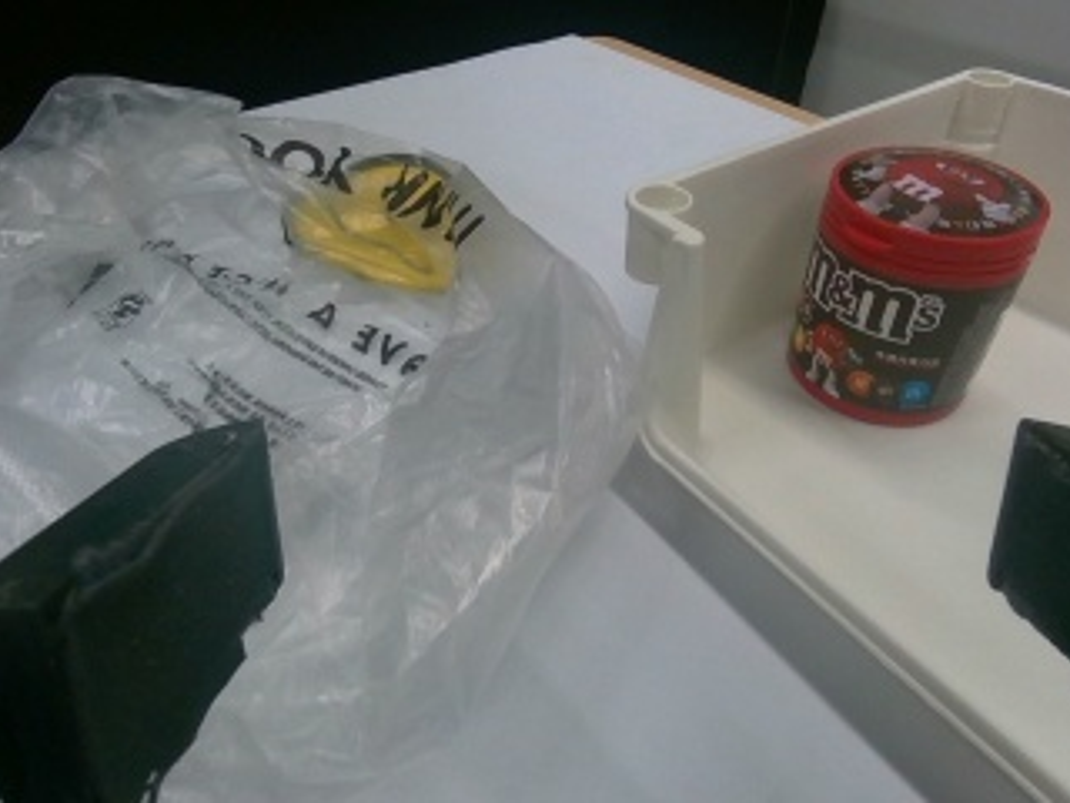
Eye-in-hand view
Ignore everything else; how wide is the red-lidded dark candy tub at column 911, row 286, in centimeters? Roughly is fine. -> 6 cm
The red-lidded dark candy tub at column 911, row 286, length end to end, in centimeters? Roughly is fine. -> 9 cm
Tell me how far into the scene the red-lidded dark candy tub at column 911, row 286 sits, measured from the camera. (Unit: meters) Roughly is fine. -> 0.21 m
